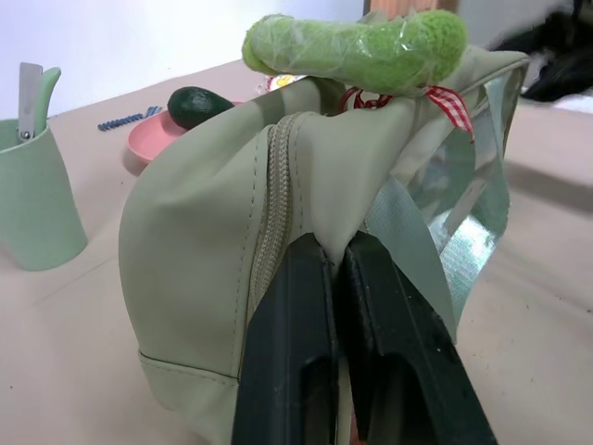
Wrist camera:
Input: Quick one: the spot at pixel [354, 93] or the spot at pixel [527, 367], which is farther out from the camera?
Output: spot at pixel [527, 367]
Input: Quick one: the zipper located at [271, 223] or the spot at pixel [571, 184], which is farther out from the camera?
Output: spot at pixel [571, 184]
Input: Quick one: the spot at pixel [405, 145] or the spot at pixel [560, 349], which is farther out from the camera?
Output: spot at pixel [560, 349]
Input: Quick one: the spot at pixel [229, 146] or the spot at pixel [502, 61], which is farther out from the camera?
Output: spot at pixel [502, 61]
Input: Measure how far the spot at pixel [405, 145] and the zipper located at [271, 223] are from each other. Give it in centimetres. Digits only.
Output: 4.9
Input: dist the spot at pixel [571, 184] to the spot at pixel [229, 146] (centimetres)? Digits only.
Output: 39.6
